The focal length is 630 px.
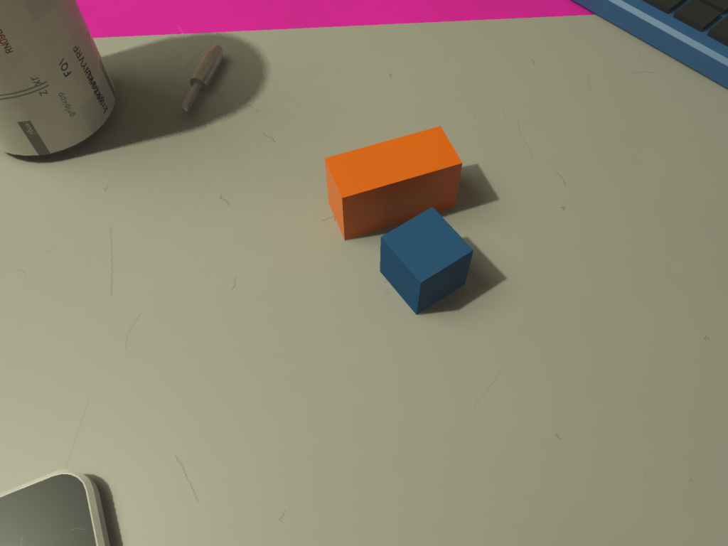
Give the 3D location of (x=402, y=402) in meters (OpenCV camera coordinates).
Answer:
(0.014, 0.046, 0.226)

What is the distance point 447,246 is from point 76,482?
14.8 cm

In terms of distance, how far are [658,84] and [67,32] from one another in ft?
0.881

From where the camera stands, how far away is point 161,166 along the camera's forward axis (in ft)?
0.934

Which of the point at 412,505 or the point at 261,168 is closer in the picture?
the point at 412,505

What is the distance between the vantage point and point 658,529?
203mm

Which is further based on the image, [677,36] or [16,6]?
[677,36]

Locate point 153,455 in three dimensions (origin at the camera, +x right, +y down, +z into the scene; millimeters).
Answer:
(-72, 62, 217)

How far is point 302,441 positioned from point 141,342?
7.3 cm

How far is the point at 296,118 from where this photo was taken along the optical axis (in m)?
0.300

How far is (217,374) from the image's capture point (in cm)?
23.2

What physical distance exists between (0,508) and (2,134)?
15.6 cm

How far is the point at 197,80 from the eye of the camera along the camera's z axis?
304 millimetres

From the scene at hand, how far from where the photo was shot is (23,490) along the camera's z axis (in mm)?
203

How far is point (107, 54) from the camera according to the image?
1.065 ft

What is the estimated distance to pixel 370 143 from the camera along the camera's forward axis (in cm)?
29.1

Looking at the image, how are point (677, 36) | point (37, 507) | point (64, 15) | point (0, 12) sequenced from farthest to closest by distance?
1. point (677, 36)
2. point (64, 15)
3. point (0, 12)
4. point (37, 507)
